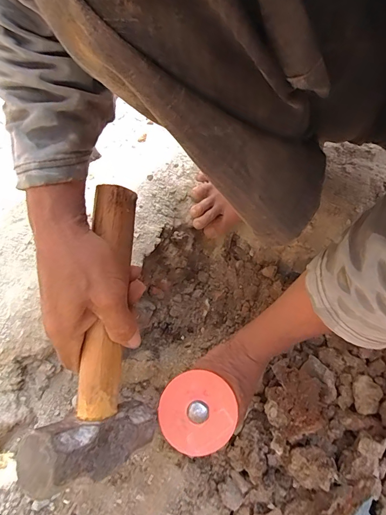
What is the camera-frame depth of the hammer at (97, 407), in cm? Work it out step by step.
Edge pixels: (134, 192), (42, 500)
Actual size parallel to the image plane ≈ 27.2 cm
Size in the image = √((134 − 42)² + (500 − 192)²) = 321 px
Focal length ≈ 340 px
Distance = focal length × actual size / size in the image = 340 × 27.2 / 321 = 28.8 cm
